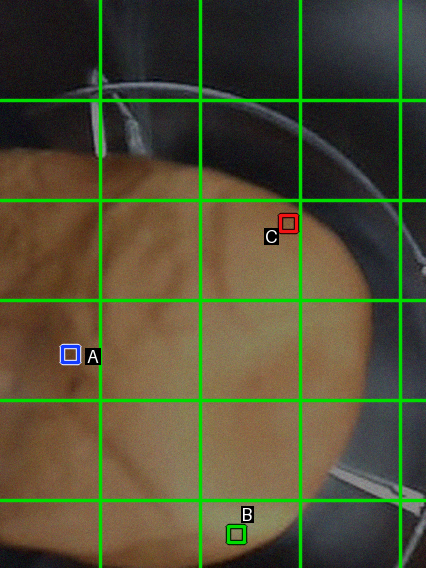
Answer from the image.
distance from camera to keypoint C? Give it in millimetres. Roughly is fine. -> Keypoint C sits about 90 millimeters away.
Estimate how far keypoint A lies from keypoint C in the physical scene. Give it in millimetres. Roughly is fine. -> I'd say 26 millimeters.
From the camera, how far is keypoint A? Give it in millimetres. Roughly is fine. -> The camera is 82 millimeters from keypoint A.
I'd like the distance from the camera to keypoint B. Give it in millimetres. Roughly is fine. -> Maybe 91 millimeters.
